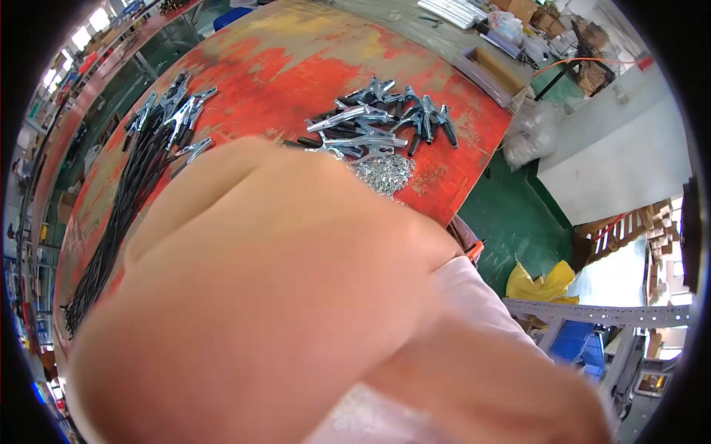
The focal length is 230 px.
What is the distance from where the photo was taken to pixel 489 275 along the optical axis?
1.234m

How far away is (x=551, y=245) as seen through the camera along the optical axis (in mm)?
1270

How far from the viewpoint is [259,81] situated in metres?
0.505

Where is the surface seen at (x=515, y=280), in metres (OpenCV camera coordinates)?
(1.058, 0.295, 1.162)

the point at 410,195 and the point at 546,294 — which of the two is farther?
the point at 546,294

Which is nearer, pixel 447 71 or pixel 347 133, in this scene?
pixel 347 133

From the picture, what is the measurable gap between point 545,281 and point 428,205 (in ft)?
3.999

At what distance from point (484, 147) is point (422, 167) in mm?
223

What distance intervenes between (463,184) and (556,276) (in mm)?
1175

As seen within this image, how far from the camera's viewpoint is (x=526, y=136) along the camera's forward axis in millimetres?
1133

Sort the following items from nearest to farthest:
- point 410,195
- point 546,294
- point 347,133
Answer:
point 347,133 → point 410,195 → point 546,294

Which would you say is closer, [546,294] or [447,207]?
[447,207]

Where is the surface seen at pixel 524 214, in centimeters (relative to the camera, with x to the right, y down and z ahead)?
(128.0, -15.3, 132.5)

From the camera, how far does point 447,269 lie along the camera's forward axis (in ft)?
0.714

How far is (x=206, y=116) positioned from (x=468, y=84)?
2.690 ft

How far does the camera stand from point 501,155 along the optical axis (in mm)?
1344

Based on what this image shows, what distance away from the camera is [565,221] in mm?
1234

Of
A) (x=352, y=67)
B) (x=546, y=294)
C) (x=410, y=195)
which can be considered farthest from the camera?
(x=546, y=294)

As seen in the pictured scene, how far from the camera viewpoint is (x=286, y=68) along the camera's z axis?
20.41 inches

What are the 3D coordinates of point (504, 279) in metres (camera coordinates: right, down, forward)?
(1.008, 0.293, 1.236)

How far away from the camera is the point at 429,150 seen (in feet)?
1.651

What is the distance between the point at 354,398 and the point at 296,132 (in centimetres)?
52.1

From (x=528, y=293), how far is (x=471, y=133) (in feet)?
3.580
